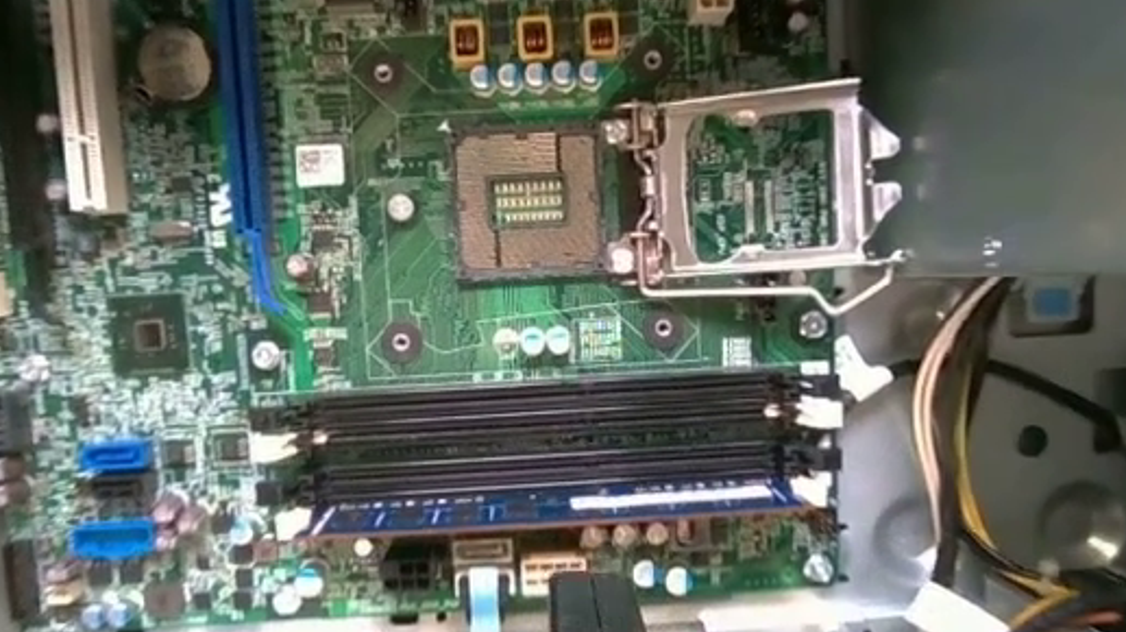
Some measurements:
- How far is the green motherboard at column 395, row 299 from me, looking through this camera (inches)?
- 9.7 inches from the camera.
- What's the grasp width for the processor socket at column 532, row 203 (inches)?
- Somewhere near 1.6 inches.
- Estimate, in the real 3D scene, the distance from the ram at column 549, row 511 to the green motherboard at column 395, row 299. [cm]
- They're about 7.4 centimeters apart.
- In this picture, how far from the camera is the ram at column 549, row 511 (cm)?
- The ram at column 549, row 511 sits about 23.2 centimeters away.
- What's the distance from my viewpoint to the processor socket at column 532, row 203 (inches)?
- Estimated at 9.5 inches.
